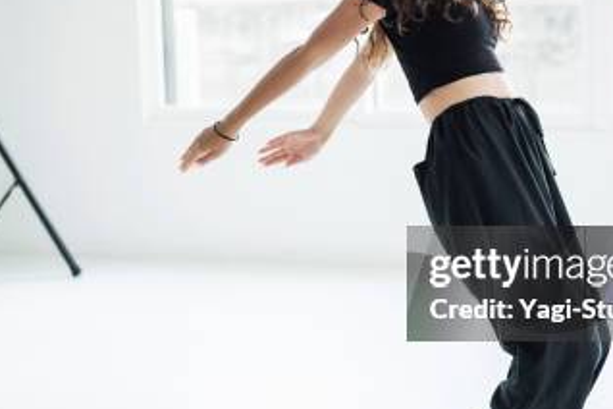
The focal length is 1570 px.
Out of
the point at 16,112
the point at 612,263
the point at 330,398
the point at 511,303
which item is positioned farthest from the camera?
the point at 16,112

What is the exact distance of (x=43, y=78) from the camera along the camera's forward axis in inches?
237

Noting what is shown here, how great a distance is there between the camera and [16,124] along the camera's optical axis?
239 inches

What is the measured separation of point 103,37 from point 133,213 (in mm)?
681

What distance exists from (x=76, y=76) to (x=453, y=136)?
3370mm

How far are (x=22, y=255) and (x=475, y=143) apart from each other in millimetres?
3602

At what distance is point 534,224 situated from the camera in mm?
2787

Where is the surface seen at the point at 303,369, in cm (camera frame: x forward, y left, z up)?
(447, 1, -47)

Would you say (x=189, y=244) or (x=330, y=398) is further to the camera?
(x=189, y=244)

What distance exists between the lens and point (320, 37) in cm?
284

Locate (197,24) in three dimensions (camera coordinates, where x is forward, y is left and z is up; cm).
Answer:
(602, 42, 69)

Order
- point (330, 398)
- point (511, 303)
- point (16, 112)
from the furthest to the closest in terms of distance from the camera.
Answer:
point (16, 112) > point (330, 398) > point (511, 303)

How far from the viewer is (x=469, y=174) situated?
9.18ft

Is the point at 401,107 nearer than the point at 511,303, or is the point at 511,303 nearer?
the point at 511,303

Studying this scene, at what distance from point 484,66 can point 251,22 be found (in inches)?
124

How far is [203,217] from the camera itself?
5945 mm

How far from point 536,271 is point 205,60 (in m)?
3.46

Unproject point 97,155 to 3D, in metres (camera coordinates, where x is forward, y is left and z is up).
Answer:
(6.01, 0.80, 0.19)

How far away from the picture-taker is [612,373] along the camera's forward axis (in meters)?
4.38

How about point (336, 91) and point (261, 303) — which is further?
point (261, 303)

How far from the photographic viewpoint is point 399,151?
565 cm

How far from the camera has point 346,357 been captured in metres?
4.57

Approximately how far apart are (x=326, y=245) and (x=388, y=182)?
340mm
